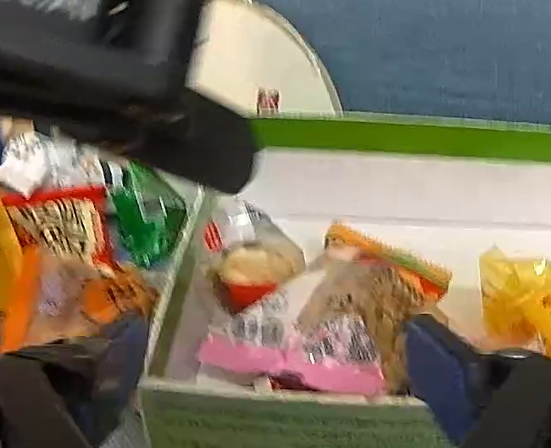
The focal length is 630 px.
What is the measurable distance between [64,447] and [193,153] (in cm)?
6.7

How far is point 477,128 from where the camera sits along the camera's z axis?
13.61 inches

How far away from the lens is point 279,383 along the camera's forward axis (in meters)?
0.203

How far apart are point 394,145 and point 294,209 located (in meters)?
0.072

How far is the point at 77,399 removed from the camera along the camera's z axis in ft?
0.302

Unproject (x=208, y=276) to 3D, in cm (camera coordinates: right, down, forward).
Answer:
(-2.8, 2.2, 26.2)

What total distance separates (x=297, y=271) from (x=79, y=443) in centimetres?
19.2

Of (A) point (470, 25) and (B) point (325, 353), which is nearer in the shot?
(B) point (325, 353)

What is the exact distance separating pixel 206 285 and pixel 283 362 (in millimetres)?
67

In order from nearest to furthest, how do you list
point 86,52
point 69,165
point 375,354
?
1. point 86,52
2. point 375,354
3. point 69,165

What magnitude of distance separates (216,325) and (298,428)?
0.070 metres

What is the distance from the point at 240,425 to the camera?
0.611 ft

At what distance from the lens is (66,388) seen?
92 millimetres

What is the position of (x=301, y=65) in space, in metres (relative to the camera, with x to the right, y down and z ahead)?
(0.016, -0.096, 0.374)

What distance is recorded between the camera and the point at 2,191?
1.022 ft

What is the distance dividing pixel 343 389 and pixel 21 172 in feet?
0.724

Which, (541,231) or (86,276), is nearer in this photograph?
(86,276)

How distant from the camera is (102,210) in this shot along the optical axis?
0.327m

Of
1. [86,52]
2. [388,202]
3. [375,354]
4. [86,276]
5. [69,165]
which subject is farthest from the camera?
[388,202]

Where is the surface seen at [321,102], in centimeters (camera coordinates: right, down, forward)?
(2.8, -7.4, 38.0)

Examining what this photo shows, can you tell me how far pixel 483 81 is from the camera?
365mm

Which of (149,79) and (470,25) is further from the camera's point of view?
(470,25)

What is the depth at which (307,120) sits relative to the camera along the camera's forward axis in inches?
13.85
